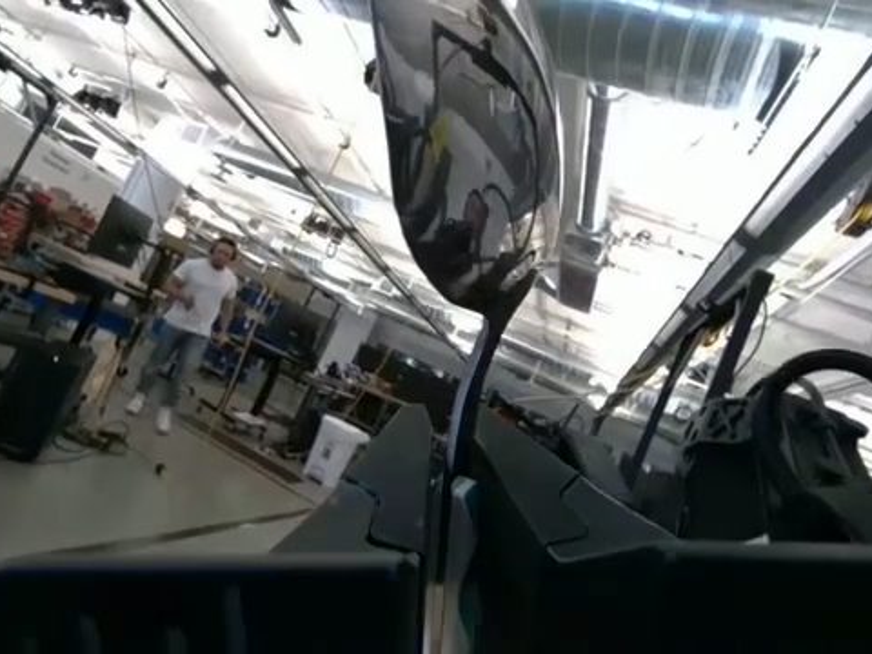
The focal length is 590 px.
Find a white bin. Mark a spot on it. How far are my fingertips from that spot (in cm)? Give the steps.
Where the fingertips would meet: at (443, 435), depth ≈ 11.0 cm
White bin: at (338, 436), depth ≈ 521.5 cm
Forward = object depth − fingertip depth = 521.5 − 11.0 = 510.5 cm
Right of the fingertips ≈ -45.6 cm
Down from the fingertips ≈ 90.7 cm
Straight-line distance = √(forward² + right² + down²) = √(510.5² + (-45.6)² + 90.7²) = 520.5 cm
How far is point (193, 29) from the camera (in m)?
4.08
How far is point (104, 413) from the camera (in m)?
4.42
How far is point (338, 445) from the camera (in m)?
5.20
